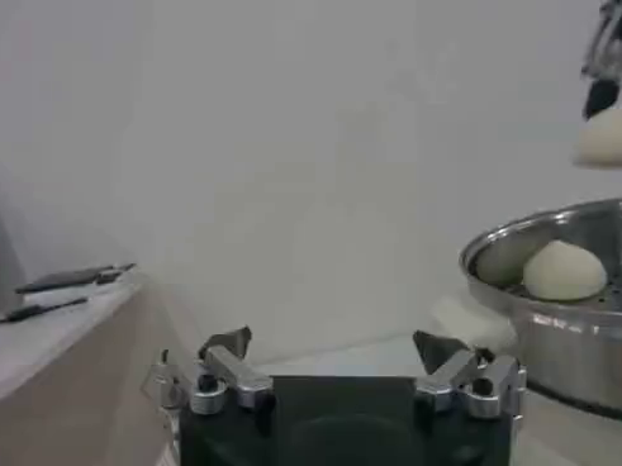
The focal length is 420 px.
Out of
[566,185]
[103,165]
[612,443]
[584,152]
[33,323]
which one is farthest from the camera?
[103,165]

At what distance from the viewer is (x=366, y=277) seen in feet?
2.36

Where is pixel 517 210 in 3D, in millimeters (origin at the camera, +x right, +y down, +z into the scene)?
(333, -36, 669)

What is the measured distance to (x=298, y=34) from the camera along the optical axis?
63.6cm

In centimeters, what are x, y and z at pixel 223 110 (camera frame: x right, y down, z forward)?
(-14.1, -19.7, 67.4)

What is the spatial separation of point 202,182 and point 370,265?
0.32 metres

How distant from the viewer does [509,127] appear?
640 millimetres

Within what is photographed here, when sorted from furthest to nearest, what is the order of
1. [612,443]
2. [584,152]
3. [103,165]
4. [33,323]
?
[103,165] > [33,323] > [584,152] > [612,443]

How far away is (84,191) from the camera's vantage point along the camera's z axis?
0.73 m

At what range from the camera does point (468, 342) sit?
1.027 feet

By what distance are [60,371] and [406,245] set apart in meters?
0.71

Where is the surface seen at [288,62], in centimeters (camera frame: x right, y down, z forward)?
(-3.5, -26.4, 64.7)

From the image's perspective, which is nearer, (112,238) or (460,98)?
(460,98)

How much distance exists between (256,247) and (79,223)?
32.1cm

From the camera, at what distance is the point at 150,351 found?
0.79 meters

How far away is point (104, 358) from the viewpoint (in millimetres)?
801

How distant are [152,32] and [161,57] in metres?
0.04

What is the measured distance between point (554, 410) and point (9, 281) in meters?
0.88

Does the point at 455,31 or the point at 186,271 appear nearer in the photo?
the point at 455,31

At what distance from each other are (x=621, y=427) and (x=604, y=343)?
2.42 inches

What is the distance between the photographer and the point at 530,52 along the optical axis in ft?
2.00

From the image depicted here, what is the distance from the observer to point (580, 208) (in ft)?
1.53

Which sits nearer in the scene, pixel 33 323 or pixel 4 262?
pixel 33 323
